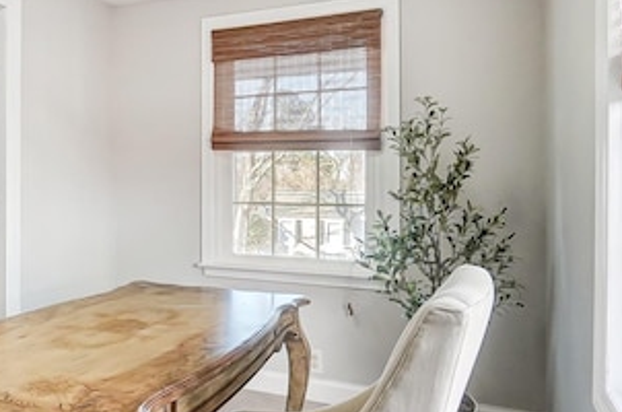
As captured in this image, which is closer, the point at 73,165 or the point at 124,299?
the point at 124,299

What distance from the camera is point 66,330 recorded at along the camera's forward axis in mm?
1553

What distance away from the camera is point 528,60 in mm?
3034

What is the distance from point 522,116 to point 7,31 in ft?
8.32

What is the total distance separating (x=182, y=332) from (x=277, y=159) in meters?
1.89

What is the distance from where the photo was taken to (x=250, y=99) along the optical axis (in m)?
3.36

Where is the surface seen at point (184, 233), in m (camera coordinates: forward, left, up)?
(3.46, 0.79, -0.17)

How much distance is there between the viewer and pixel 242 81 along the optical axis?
11.0 feet

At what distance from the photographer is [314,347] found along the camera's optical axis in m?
3.27

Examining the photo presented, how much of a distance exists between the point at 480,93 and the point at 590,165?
1303 millimetres

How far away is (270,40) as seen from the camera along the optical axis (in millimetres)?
3300

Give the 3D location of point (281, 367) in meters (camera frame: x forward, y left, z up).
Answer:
(3.37, 0.20, -0.93)

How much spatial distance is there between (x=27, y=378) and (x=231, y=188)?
235 centimetres

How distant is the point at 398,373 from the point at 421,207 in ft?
6.67

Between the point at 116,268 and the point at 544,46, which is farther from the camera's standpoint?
the point at 116,268

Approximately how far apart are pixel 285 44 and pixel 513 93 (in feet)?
3.83

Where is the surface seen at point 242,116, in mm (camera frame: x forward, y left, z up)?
(3361, 423, 518)

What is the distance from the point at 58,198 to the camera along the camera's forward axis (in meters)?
3.06

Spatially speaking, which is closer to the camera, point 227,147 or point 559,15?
point 559,15

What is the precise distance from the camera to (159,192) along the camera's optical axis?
3511 millimetres

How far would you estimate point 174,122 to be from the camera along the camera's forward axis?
3475 mm

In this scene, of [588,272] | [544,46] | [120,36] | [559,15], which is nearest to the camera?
[588,272]

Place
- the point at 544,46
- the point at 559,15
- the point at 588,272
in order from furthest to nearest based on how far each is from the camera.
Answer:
1. the point at 544,46
2. the point at 559,15
3. the point at 588,272
